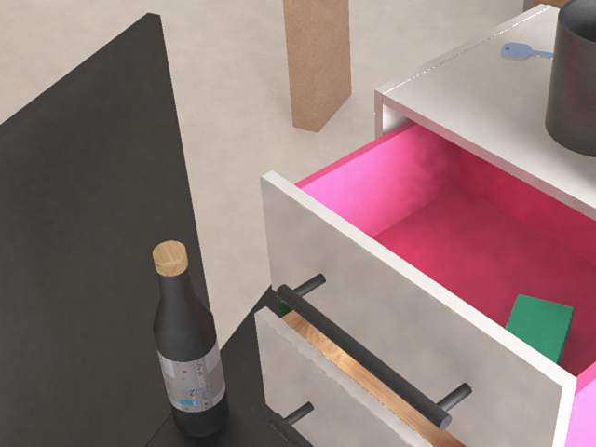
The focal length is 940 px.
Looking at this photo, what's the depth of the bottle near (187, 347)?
0.893 metres
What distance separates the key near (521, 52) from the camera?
0.771 metres
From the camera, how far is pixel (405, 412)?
0.811 metres
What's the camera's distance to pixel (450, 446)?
0.780 metres
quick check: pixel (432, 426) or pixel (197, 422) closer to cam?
Pixel (432, 426)
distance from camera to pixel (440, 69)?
0.765 metres
